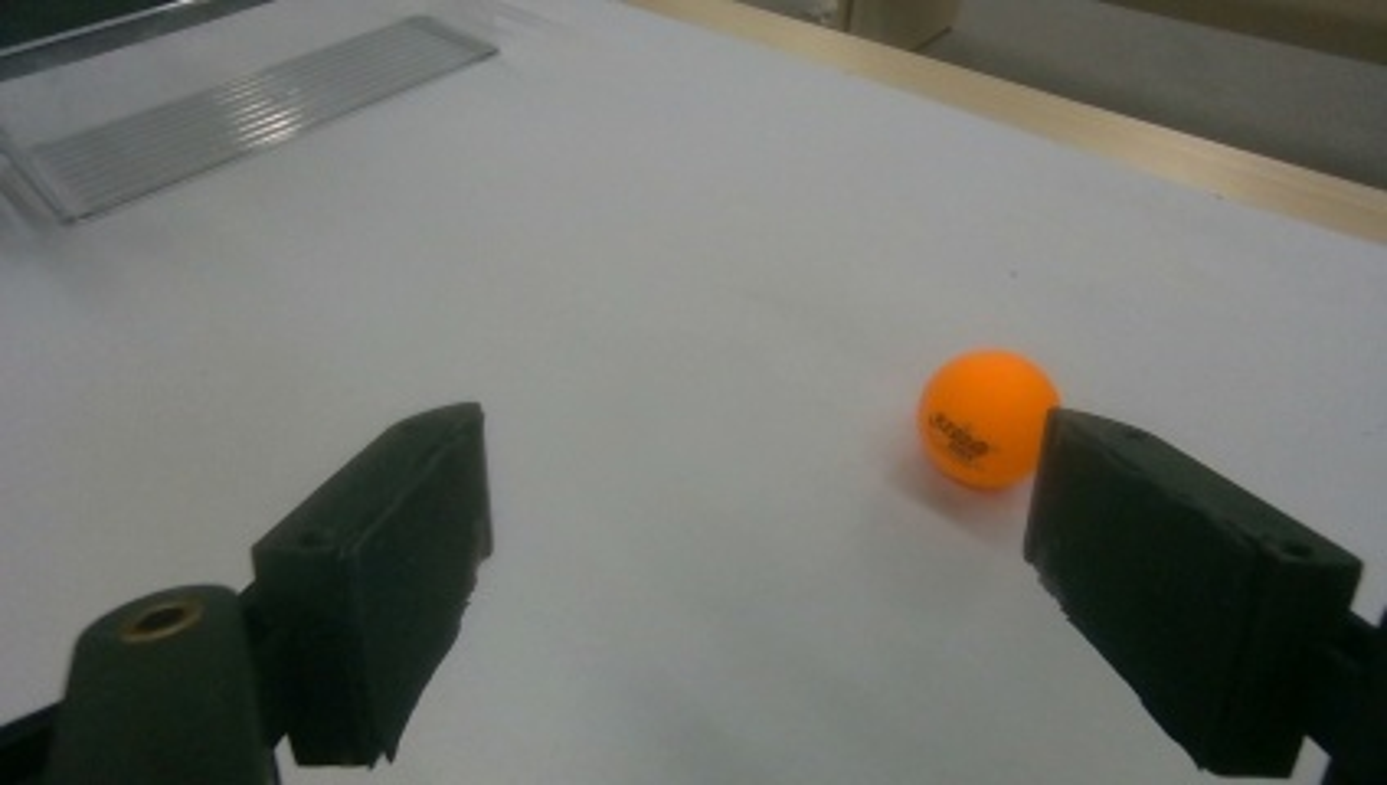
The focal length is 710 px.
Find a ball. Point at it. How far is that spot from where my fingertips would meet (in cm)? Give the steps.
Where the fingertips would meet: at (748, 433), depth: about 11.2 cm
Ball: at (986, 420), depth: about 19.5 cm
Forward = object depth - fingertip depth = 19.5 - 11.2 = 8.3 cm
Right of the fingertips: about 7.2 cm
Down from the fingertips: about 0.1 cm
Straight-line distance = sqrt(forward^2 + right^2 + down^2) = sqrt(8.3^2 + 7.2^2 + 0.1^2) = 11.0 cm
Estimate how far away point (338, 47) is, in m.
0.453
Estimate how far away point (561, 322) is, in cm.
27.8
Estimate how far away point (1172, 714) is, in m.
0.073
